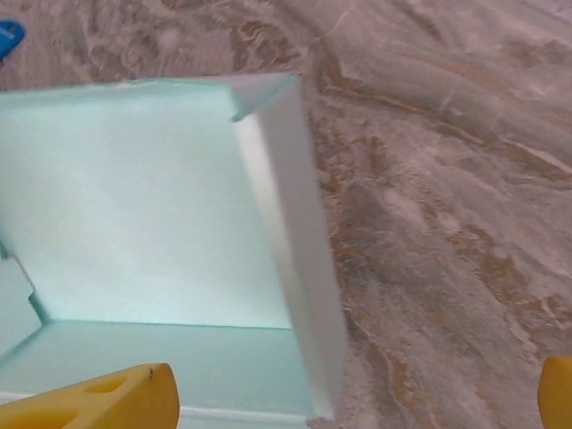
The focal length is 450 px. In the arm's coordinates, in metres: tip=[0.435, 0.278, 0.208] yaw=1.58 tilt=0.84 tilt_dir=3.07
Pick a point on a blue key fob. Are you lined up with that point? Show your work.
Blue key fob: at (1, 37)
Spot straight below the gripper: (344, 388)
Error right in the picture ≈ -0.239 m
Error up in the picture ≈ 0.242 m
Picture right, in the arm's axes = (cos(yaw), sin(yaw)) = (cos(1.58), sin(1.58)) = (-0.009, 1.000)
Picture up, in the arm's axes = (-sin(yaw), cos(yaw)) = (-1.000, -0.009)
Move = error right × picture right + error up × picture up = -0.239 × (-0.009, 1.000) + 0.242 × (-1.000, -0.009) = (-0.240, -0.241) m
New position = tip + move = (0.435, 0.278) + (-0.240, -0.241) = (0.195, 0.037) m
Length of the move = √((-0.240)² + (-0.241)²) = 0.340 m
Lined up (within 0.02 m)? 0.340 ≥ 0.02, so no
